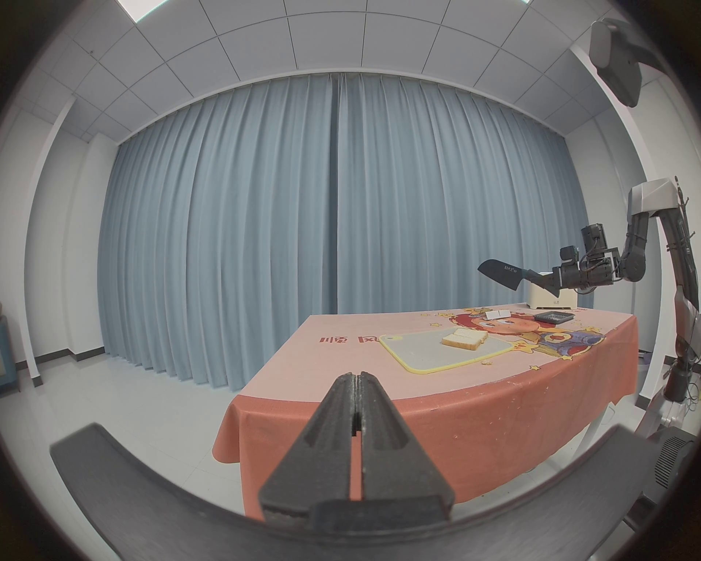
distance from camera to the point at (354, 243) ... 1.27 m.
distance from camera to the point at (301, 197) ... 1.23 m.
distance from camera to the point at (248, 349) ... 1.22 m.
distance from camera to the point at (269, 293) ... 1.23 m.
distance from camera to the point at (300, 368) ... 0.29 m.
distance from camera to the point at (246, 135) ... 1.21 m.
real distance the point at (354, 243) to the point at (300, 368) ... 1.06 m.
